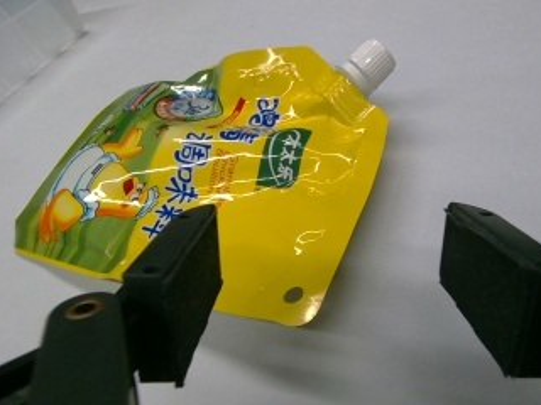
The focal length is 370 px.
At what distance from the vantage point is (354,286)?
14.6cm

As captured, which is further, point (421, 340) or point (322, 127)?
point (322, 127)

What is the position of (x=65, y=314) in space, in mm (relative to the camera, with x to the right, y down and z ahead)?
(-34, 19, 63)

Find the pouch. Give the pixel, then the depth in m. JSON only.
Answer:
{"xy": [222, 178], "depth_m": 0.174}

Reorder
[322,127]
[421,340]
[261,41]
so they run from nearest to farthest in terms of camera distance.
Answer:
[421,340] → [322,127] → [261,41]

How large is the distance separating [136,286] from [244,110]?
0.14 metres

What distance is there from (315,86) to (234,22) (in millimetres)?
211

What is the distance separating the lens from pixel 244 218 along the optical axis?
6.34 inches

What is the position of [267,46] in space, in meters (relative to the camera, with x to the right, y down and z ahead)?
(-0.002, -0.127, 0.299)

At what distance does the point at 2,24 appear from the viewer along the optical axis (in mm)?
377

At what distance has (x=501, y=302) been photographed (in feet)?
0.23

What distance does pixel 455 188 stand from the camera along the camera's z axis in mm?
160

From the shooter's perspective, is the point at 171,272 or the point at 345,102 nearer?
the point at 171,272

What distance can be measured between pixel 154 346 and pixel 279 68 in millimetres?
160

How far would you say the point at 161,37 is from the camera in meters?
0.38

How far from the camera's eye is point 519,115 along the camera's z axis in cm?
17.4

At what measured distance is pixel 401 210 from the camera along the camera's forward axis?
0.16m

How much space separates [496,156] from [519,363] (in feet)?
0.41
